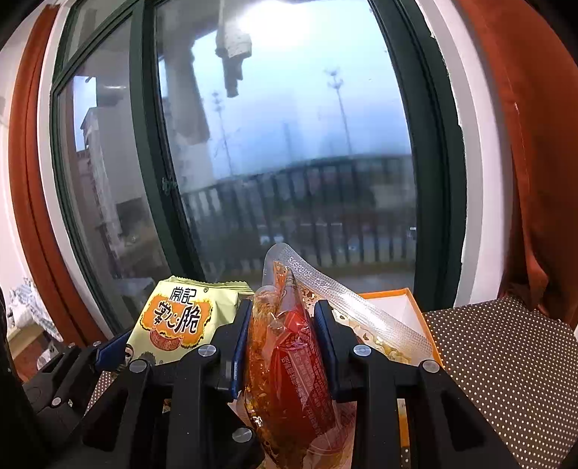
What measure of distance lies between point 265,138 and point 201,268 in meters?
0.48

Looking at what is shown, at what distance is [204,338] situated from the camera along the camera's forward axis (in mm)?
111

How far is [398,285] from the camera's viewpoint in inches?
25.03

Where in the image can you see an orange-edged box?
[391,310]

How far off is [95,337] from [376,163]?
161.5cm

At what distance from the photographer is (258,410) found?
73mm

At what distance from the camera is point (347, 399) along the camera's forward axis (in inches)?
2.43

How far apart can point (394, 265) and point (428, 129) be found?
15.37 inches

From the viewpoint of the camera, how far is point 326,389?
7.4cm

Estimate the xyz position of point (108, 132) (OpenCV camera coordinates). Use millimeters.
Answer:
(-734, -437, 657)

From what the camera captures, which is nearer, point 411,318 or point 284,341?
point 284,341

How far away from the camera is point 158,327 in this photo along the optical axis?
0.390 feet

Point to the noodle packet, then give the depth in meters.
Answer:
(177,318), 0.121 meters

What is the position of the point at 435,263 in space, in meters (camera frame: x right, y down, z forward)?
(0.418, 0.076, 0.555)

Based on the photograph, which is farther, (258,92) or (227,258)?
(227,258)

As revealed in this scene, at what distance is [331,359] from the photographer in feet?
0.24

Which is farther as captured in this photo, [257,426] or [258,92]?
[258,92]

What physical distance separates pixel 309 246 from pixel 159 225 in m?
0.47

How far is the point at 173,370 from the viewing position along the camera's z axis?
0.211ft
